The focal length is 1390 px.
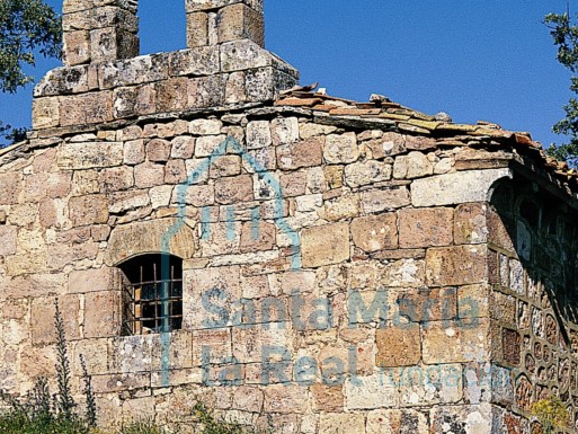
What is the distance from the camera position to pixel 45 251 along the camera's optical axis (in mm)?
14520

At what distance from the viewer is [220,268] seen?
1369 cm

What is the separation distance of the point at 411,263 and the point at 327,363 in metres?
1.26

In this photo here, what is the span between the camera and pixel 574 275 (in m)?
14.4

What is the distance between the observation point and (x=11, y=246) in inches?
579

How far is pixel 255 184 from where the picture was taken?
44.7 ft

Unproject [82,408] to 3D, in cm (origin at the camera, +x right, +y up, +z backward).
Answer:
(-207, -192, -1401)

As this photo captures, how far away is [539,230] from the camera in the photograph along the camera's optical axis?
44.5 feet

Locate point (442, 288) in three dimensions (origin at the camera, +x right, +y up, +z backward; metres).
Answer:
(1.38, -0.64, -12.51)

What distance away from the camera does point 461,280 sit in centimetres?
1241

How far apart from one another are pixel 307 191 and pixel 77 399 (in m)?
3.20

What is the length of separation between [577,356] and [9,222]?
20.0 feet

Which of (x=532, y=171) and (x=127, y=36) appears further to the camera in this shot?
(x=127, y=36)

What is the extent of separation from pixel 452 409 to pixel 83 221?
175 inches

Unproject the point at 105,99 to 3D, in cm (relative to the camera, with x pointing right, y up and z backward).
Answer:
(-189, 121, -1451)

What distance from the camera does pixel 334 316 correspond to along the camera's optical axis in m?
13.0

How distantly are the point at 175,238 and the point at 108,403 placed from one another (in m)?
1.77

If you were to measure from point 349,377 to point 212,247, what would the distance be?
1.99 metres

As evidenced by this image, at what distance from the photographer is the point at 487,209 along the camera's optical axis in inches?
490
